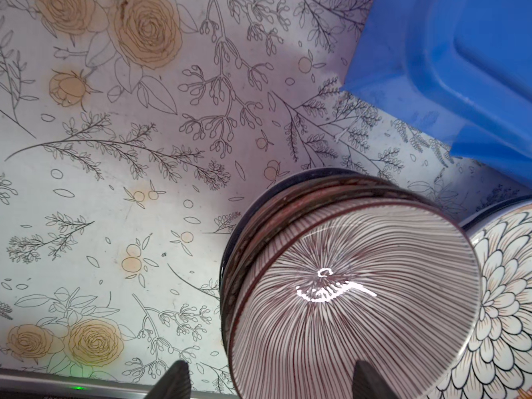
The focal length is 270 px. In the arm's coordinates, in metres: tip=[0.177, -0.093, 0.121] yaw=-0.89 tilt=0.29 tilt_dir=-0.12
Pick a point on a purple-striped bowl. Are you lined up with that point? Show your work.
Purple-striped bowl: at (335, 295)
Where the gripper would land: (236, 252)
Offset right in the image: about 0.057 m
Offset up in the image: about -0.012 m
Image right, in the arm's axes = (cos(yaw), sin(yaw)) = (cos(-0.89), sin(-0.89)) = (0.629, -0.777)
Image up, in the arm's axes = (-sin(yaw), cos(yaw)) = (0.777, 0.629)
Move = offset right * image right + offset up * image up = 0.057 * (0.629, -0.777) + (-0.012) * (0.777, 0.629) = (0.027, -0.052) m
Target = tip + move = (0.177, -0.093) + (0.027, -0.052) = (0.204, -0.145) m
Distance to move = sqrt(0.027^2 + (-0.052)^2) = 0.059 m
Lined up (within 0.02 m)? 0.059 >= 0.02, so no
